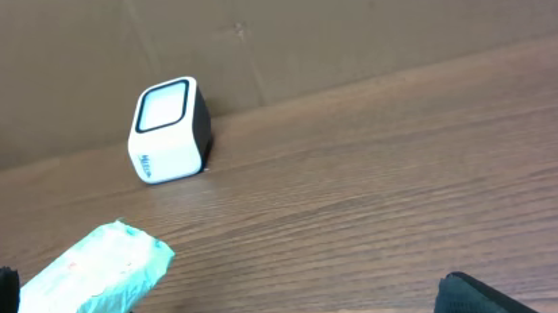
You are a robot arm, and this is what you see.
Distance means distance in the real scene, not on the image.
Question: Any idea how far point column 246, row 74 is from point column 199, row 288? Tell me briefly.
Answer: My estimate is 34.9 centimeters.

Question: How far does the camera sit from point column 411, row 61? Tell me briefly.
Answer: 59.2 centimeters from the camera.

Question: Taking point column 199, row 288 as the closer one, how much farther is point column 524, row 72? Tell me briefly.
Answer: Point column 524, row 72 is 13.2 centimeters farther back.

